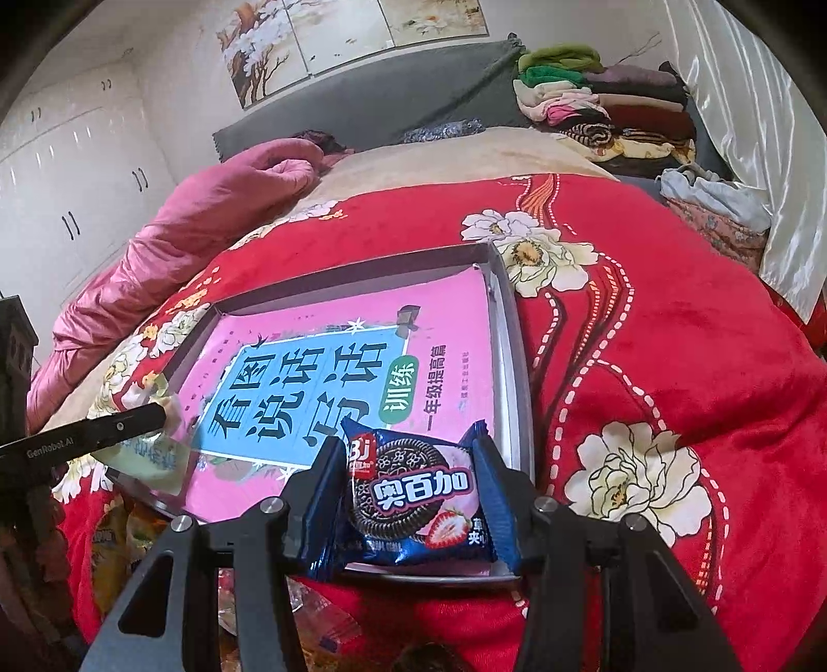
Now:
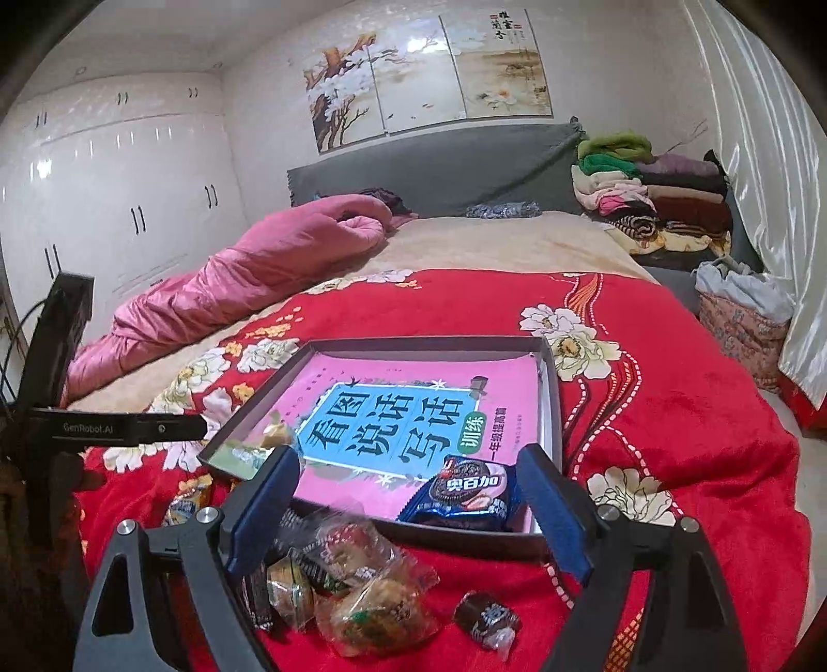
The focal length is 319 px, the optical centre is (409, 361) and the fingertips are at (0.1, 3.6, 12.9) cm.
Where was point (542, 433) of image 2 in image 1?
[501, 378]
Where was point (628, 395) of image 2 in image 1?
[621, 310]
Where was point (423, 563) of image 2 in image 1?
[337, 608]
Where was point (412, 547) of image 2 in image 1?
[325, 584]
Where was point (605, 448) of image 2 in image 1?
[599, 396]
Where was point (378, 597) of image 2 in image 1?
out of view
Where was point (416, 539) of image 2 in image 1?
[334, 574]
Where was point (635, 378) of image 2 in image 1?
[624, 286]
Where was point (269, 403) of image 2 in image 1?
[171, 389]
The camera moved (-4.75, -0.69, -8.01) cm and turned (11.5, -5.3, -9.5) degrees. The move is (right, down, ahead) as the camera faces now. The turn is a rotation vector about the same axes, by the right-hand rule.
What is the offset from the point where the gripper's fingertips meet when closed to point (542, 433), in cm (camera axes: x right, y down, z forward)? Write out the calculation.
Match in image 1: (501, 378)
Lens distortion: too large to triangulate
Estimated depth: about 23.6 cm
Right of the camera: about 10.7 cm
Down from the camera: about 5.8 cm
Offset = (right, down, depth) - fingertips = (10.7, 5.8, 23.6) - (0.1, 3.6, 12.9) = (10.6, 2.2, 10.7) cm
Is that point where the fingertips would close? no
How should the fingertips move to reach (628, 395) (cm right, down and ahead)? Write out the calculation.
Match in image 1: (621, 310)
Lens distortion: too large to triangulate
Estimated depth: about 23.0 cm
Right of the camera: about 19.2 cm
Down from the camera: about 2.9 cm
Offset = (right, down, depth) - fingertips = (19.2, 2.9, 23.0) - (0.1, 3.6, 12.9) = (19.1, -0.7, 10.1) cm
Is that point where the fingertips would close? no
